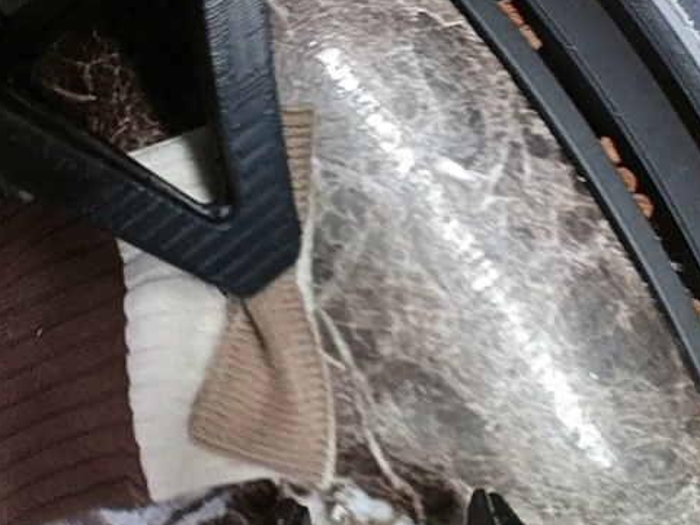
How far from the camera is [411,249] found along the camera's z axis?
0.106 meters

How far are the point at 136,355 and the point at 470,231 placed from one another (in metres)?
0.076

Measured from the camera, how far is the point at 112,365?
96mm

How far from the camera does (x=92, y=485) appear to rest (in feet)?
0.312

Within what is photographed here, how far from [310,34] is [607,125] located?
0.078 metres

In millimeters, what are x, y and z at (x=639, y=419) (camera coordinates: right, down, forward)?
(72, 40, 107)

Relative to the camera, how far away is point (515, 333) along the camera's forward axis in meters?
0.106

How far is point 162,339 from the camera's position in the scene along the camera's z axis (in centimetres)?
9.4

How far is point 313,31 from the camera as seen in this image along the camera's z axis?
0.108m

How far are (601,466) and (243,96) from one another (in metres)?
0.113

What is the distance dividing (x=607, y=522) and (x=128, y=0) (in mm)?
180

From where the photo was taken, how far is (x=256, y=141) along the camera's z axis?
0.249 ft

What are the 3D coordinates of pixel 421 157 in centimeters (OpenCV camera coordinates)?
(1.6, -2.3, 10.8)

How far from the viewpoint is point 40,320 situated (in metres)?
0.096

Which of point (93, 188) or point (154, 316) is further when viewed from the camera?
point (154, 316)

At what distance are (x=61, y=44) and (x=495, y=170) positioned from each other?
11.2cm

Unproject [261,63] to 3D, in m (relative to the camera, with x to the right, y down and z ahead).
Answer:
(-0.013, -0.029, 0.069)

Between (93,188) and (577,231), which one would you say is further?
(577,231)

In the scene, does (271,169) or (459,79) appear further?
(459,79)

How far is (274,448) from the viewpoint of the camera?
0.295 feet

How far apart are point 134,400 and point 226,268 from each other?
38mm
